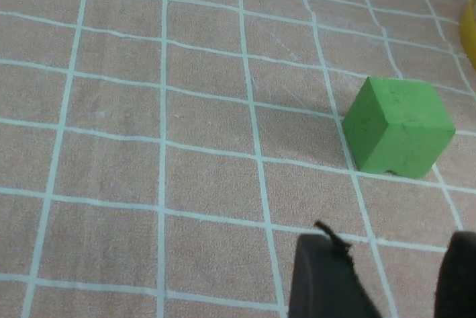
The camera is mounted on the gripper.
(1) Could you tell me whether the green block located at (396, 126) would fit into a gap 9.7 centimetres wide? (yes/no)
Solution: Yes.
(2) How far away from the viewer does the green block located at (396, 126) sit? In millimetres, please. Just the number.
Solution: 279
